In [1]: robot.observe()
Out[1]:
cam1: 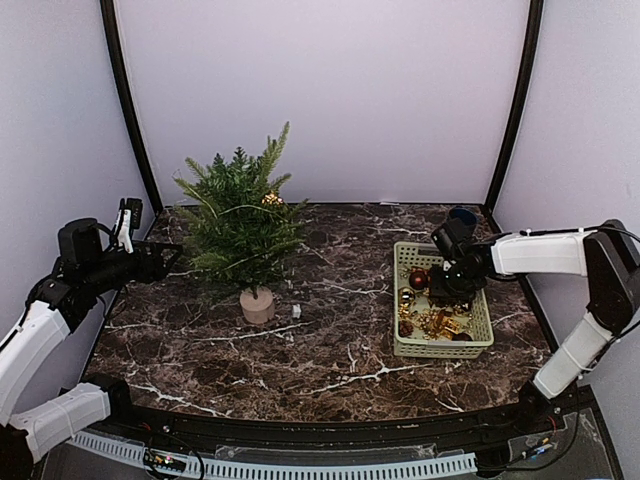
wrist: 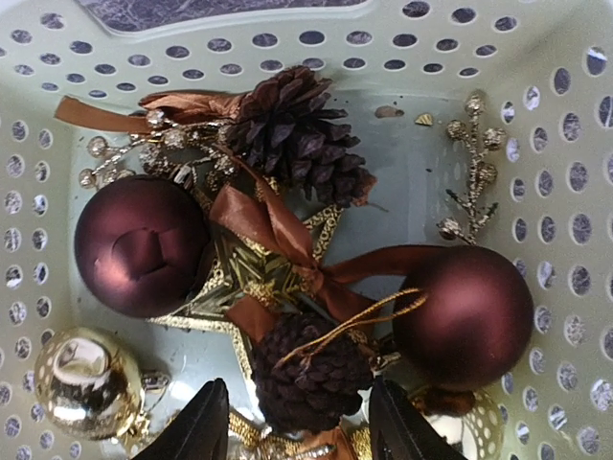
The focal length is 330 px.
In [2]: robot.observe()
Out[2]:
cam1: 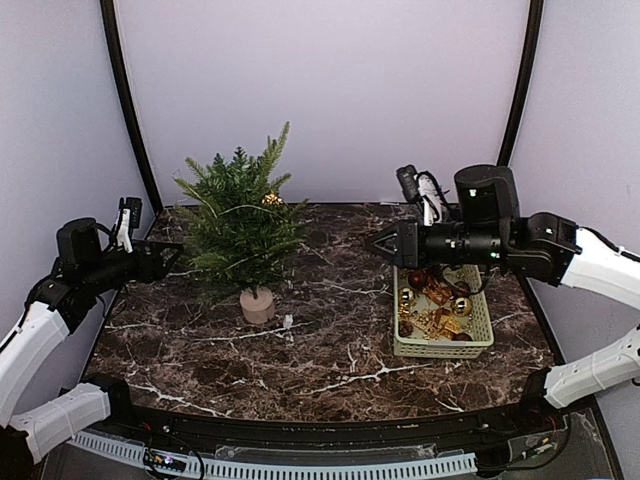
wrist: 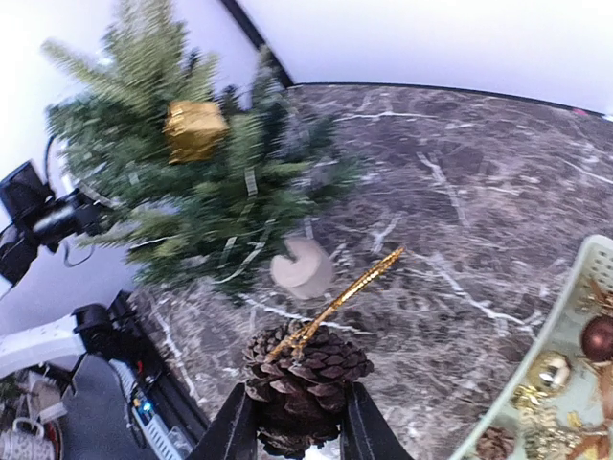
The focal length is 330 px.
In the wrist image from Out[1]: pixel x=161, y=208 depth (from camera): 0.091 meters
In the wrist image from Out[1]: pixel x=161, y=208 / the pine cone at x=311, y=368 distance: 0.064 meters
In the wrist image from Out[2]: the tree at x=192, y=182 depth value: 0.251 meters
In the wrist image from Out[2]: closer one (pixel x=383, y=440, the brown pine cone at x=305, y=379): pixel x=383, y=440
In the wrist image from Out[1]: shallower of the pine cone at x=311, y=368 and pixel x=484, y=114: the pine cone at x=311, y=368
